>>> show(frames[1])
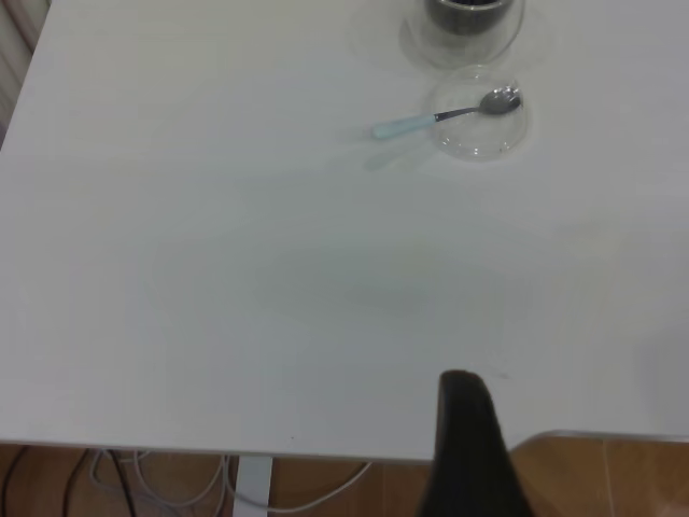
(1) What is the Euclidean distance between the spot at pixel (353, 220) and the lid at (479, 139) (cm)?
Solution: Around 13.0 cm.
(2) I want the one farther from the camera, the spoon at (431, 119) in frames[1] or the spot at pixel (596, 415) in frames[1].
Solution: The spoon at (431, 119) in frames[1].
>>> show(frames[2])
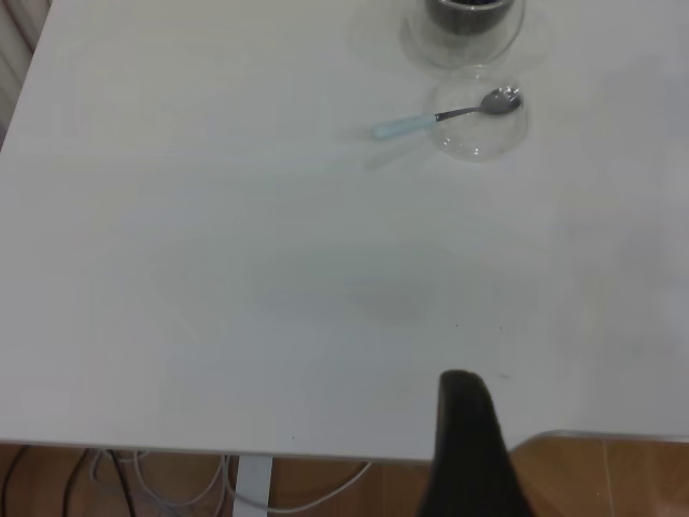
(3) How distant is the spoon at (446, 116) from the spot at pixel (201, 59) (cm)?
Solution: Around 22.6 cm.
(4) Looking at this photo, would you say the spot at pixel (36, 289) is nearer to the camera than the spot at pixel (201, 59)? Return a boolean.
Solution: True
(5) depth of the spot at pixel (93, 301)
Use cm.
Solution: Around 50.2 cm.
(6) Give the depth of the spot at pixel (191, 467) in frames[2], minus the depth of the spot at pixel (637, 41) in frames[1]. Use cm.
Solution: 76.1 cm.
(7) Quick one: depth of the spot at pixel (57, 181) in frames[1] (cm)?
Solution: Around 54.7 cm.
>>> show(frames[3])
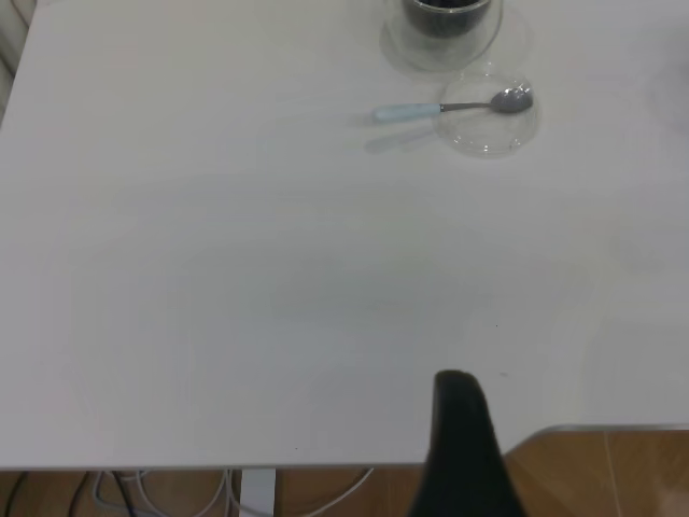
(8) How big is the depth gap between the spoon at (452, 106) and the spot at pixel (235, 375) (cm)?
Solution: Around 9.2 cm.
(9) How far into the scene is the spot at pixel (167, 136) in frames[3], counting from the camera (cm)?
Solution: Around 56.9 cm.
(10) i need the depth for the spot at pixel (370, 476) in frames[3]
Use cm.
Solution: Around 133.6 cm.
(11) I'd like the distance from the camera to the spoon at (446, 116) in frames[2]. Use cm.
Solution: Around 56.4 cm.
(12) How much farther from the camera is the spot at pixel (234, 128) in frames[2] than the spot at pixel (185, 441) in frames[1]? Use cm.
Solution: 10.8 cm.
